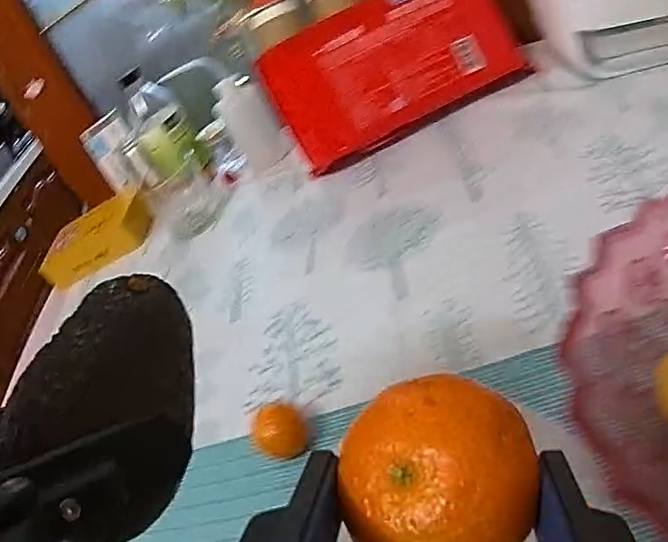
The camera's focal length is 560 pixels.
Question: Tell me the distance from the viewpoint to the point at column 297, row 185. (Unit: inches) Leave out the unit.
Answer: 25.9

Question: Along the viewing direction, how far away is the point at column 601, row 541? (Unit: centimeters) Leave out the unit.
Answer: 7.8

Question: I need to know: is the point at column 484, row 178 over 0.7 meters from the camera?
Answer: No.

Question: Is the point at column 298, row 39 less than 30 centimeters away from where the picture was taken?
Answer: No.

